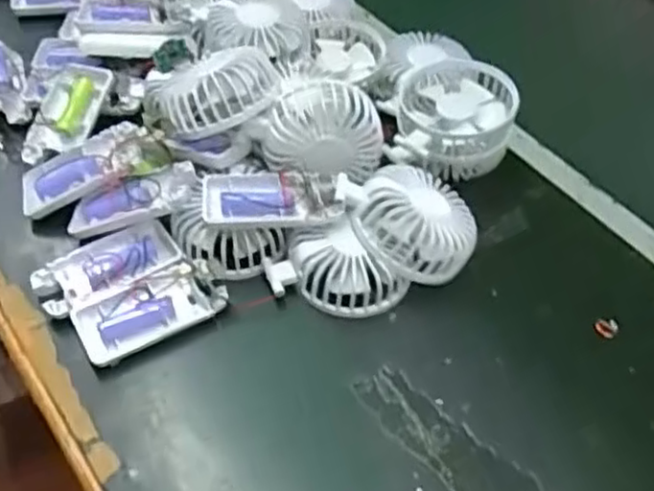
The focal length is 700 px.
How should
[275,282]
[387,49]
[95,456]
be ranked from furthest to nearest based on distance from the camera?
[387,49] > [275,282] > [95,456]

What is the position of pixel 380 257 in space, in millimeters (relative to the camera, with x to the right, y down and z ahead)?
(35, 8, 463)

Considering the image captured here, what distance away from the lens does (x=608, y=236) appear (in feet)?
1.734

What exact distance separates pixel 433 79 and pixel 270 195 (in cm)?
18.3

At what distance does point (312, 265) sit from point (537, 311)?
0.161m

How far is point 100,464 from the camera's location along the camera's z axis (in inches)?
15.82

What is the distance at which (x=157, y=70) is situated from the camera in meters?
0.562

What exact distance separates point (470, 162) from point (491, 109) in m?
0.047

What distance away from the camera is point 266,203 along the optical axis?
47.3 centimetres

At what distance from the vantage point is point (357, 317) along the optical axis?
0.470m

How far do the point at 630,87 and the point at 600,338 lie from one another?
37.60 inches

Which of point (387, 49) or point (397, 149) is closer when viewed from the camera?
point (397, 149)

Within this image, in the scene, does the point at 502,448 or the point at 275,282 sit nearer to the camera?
the point at 502,448

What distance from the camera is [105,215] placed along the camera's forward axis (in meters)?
0.494

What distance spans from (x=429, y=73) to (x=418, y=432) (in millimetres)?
289

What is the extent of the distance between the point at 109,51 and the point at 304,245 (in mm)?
254

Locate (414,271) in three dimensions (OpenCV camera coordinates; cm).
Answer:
(5.8, 1.7, 46.5)

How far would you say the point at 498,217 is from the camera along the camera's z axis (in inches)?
20.87

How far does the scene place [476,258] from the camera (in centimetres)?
50.4

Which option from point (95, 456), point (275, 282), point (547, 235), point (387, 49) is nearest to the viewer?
point (95, 456)

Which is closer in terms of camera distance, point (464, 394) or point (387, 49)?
point (464, 394)

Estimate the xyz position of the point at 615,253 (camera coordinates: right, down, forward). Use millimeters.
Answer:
(214, 6, 520)

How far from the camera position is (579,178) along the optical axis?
575 mm
